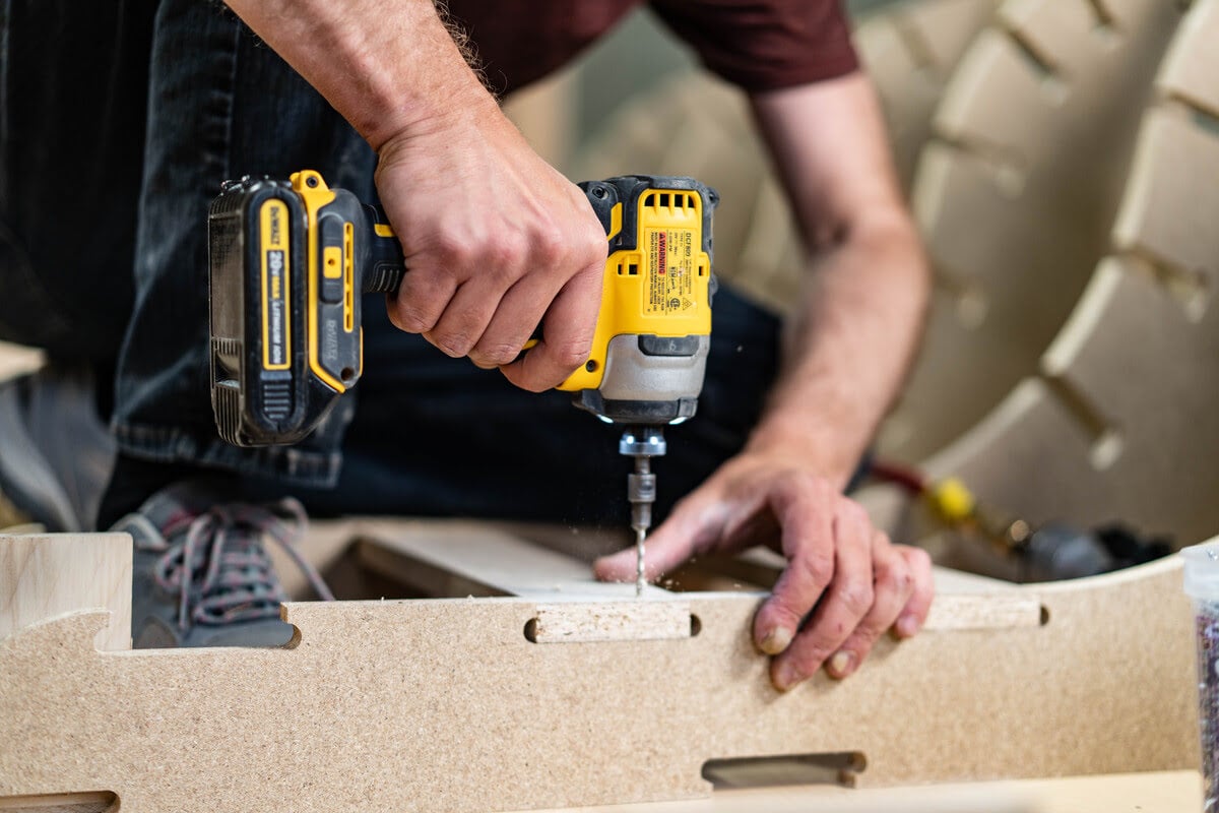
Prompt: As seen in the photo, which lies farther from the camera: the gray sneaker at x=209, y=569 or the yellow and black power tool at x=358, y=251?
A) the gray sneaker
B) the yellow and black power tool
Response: A) the gray sneaker

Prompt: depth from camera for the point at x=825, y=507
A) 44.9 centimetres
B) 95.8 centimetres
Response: B) 95.8 centimetres

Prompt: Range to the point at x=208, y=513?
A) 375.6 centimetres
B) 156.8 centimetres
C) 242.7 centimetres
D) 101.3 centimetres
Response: D) 101.3 centimetres

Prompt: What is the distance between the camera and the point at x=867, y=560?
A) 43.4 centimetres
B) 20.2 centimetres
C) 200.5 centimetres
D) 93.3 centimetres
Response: D) 93.3 centimetres

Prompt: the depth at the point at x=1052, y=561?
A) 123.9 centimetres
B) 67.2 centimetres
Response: A) 123.9 centimetres

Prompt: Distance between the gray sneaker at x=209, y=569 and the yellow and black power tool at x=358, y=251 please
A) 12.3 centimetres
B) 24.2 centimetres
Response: B) 24.2 centimetres

